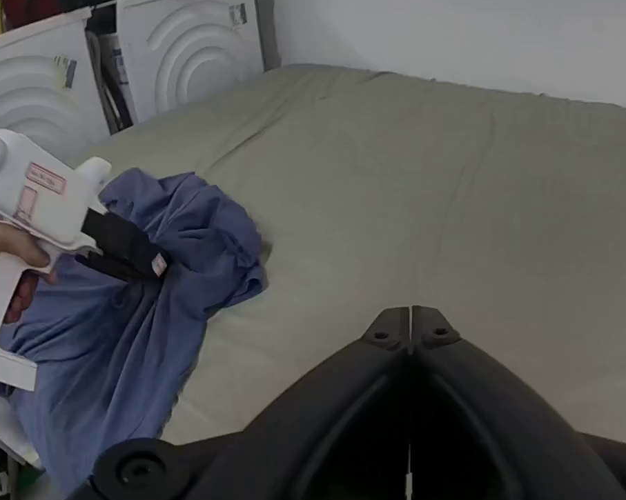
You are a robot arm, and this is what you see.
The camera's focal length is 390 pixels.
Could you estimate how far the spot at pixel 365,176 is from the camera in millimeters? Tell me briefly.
About 620 millimetres.

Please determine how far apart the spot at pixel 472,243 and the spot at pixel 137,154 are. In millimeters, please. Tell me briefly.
roughly 720 millimetres

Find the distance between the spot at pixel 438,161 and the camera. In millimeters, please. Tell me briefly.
624 millimetres from the camera.

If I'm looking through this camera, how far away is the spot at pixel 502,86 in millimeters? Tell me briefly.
Maybe 954 millimetres.

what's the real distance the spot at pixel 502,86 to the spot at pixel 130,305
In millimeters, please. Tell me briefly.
Estimated: 1053 millimetres.

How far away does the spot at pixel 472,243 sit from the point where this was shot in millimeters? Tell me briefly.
Estimated at 454 millimetres.

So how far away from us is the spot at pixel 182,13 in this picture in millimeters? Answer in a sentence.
That's 1054 millimetres.

